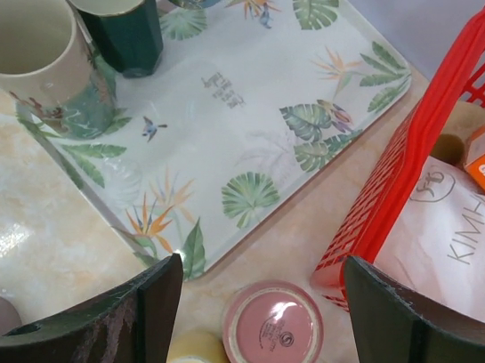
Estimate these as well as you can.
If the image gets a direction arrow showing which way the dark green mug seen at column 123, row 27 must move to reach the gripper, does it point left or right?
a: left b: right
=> b
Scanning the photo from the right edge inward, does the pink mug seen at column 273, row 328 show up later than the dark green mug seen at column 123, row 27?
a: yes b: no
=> b
